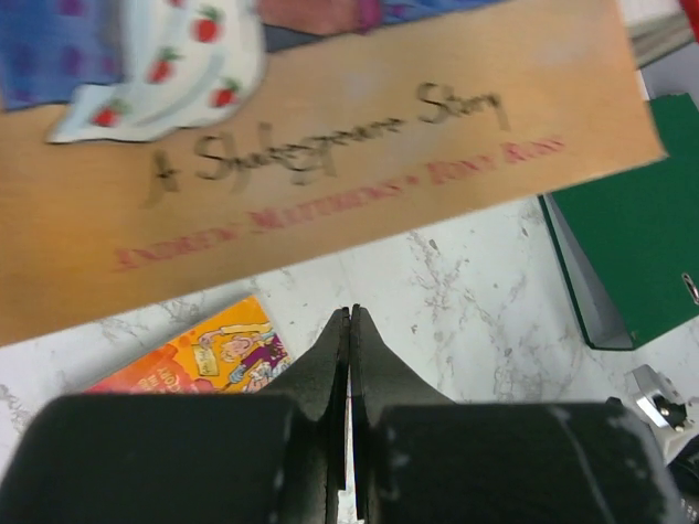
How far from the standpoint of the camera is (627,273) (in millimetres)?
511

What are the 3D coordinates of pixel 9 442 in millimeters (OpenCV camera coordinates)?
(-300, 160, 380)

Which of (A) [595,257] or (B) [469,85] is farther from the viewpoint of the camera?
(A) [595,257]

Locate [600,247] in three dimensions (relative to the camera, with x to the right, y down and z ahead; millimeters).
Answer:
(303, -17, 515)

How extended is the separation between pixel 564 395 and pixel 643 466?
59.1 centimetres

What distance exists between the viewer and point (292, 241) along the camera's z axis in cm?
7.8

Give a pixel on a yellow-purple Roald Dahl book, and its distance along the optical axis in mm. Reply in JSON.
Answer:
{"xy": [193, 357], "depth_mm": 402}

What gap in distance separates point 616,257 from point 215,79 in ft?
1.834

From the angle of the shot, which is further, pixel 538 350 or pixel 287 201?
pixel 538 350

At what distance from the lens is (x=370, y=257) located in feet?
1.581

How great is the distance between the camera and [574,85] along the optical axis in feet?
0.278

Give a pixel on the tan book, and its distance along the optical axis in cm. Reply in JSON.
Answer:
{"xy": [327, 152], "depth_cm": 7.9}

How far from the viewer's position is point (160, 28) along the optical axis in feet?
0.253

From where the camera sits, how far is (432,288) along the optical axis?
0.500m

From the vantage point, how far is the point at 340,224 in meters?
0.079

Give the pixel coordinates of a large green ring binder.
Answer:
(647, 228)

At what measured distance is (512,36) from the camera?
8.4 cm
